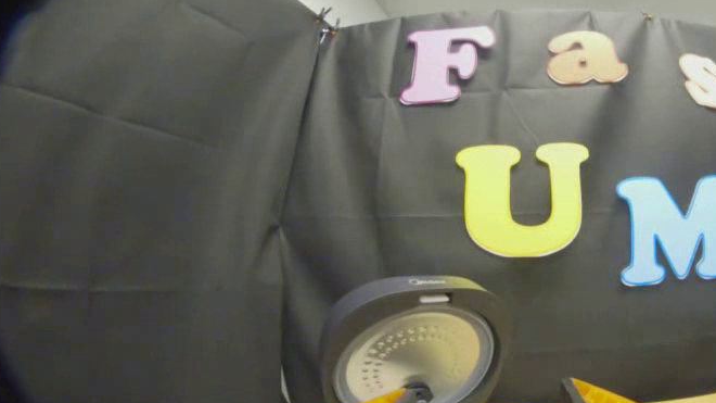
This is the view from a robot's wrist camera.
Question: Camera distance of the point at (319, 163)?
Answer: About 1150mm from the camera.

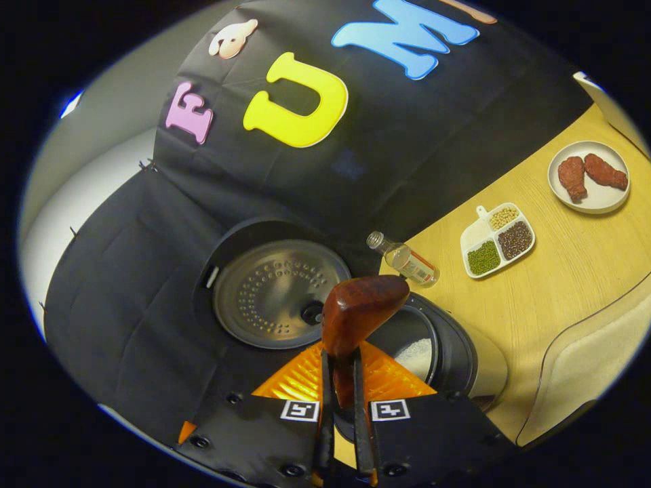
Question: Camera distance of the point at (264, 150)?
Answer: About 703mm from the camera.

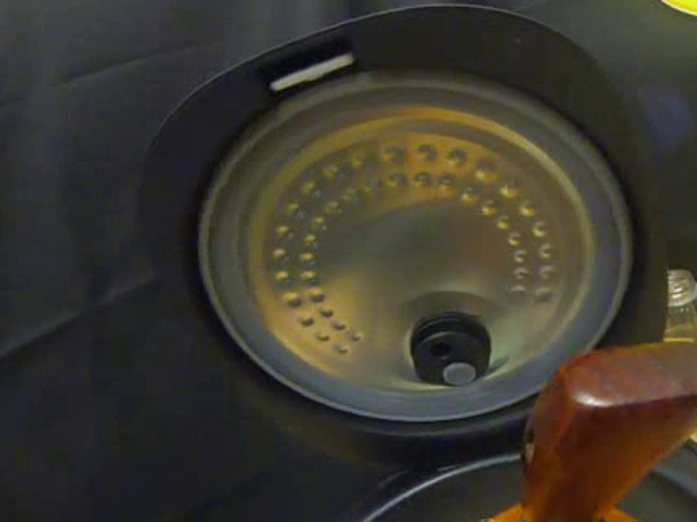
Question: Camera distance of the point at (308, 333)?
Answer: About 262mm from the camera.

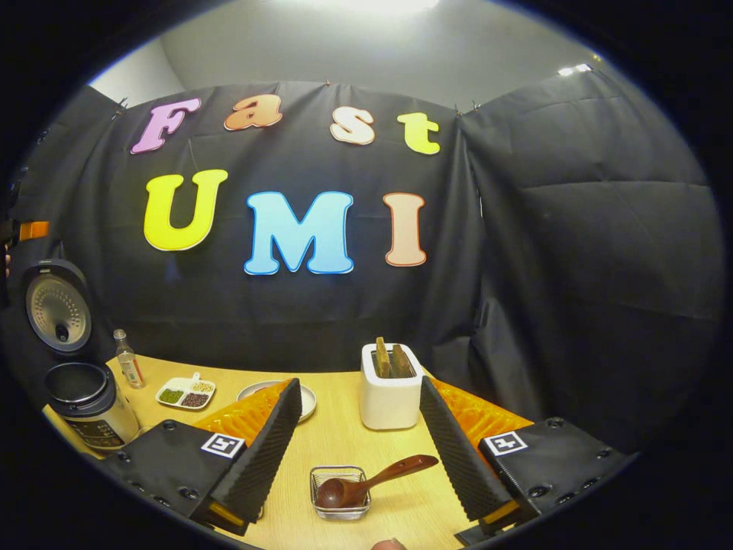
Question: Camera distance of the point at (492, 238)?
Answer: About 902mm from the camera.

